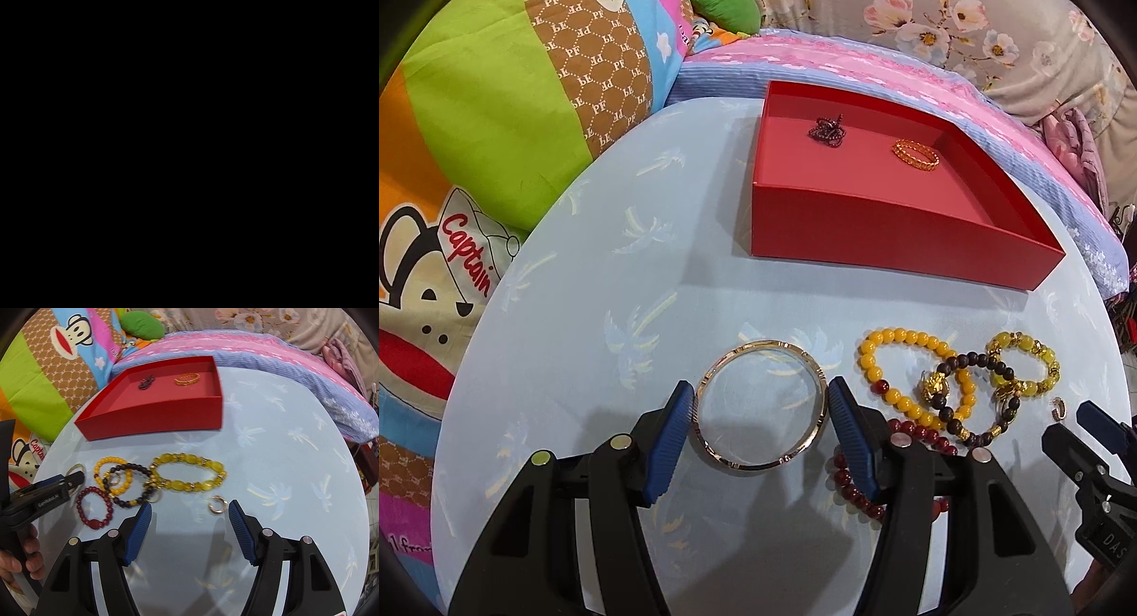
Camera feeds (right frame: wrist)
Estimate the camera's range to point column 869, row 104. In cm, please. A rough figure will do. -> It's roughly 26cm from the lens.
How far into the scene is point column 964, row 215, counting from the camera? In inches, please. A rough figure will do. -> About 8in from the camera.
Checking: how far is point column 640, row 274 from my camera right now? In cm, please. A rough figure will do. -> I'd estimate 16cm.
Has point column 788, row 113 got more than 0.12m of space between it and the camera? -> yes
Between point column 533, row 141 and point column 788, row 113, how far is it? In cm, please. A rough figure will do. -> 27cm
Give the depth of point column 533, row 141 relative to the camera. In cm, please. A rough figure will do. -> The depth is 16cm.
